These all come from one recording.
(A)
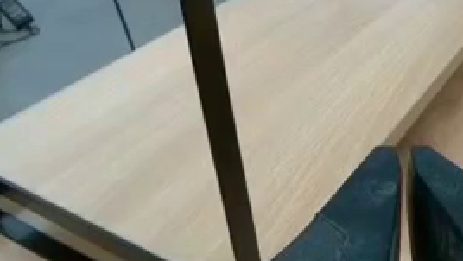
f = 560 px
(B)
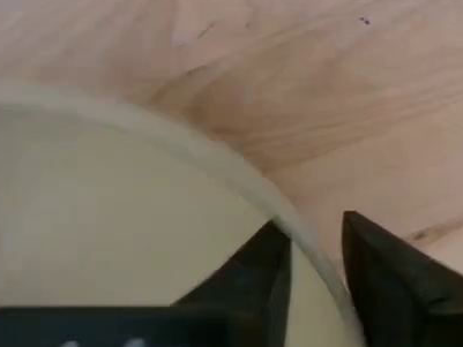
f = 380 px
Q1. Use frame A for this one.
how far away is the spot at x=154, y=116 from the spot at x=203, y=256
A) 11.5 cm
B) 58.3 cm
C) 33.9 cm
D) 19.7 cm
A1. A) 11.5 cm

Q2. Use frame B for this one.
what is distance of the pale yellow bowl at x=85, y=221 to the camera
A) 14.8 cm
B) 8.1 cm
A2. A) 14.8 cm

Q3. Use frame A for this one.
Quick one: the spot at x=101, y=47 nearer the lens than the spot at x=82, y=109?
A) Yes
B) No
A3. B) No

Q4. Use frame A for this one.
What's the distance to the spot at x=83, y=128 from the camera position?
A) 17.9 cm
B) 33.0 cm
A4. B) 33.0 cm

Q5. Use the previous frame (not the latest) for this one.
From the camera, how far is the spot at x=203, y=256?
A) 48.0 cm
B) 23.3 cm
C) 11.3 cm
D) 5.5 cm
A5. B) 23.3 cm

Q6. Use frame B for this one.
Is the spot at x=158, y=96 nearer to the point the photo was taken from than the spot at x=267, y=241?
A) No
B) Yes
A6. A) No

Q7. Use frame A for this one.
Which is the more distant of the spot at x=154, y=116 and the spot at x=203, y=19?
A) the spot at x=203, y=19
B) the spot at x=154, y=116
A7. B) the spot at x=154, y=116

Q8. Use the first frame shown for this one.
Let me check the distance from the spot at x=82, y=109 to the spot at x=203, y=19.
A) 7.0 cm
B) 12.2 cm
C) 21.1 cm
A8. C) 21.1 cm

